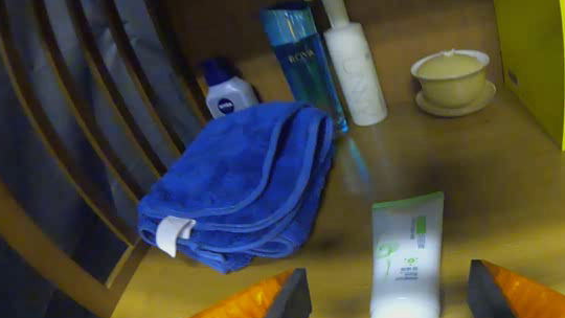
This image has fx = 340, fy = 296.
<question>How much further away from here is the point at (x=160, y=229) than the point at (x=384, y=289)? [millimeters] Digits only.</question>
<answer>115</answer>
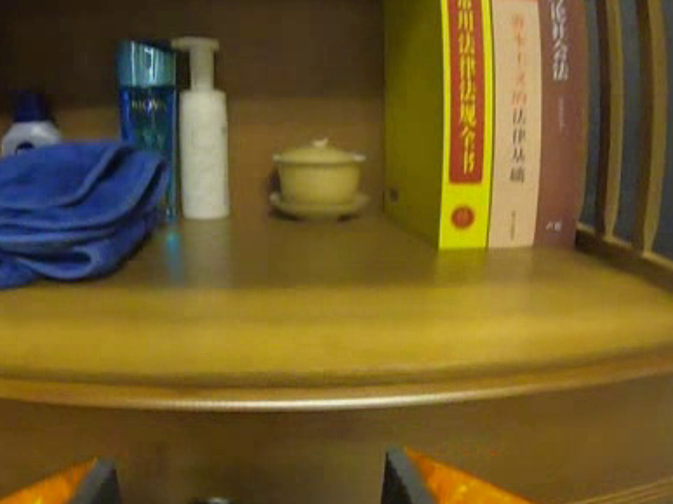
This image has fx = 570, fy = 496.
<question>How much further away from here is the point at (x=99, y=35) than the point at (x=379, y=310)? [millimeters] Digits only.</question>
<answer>206</answer>
